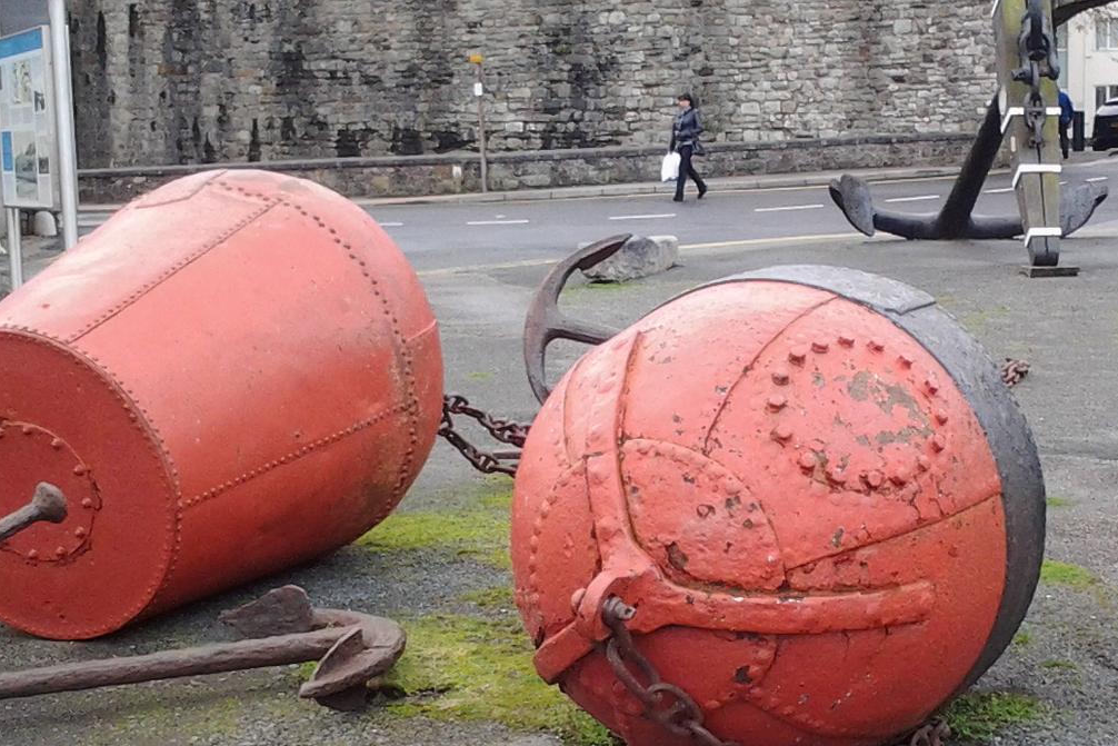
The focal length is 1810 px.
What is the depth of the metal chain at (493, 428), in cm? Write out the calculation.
Opposite edges: (439, 421), (520, 456)
Actual span ≈ 29.3 cm
Span in pixels = sqrt((520 - 439)^2 + (456 - 421)^2) = 88 px
Distance = focal length * actual span / span in pixels = 1810 * 29.3 / 88 = 602.6 cm
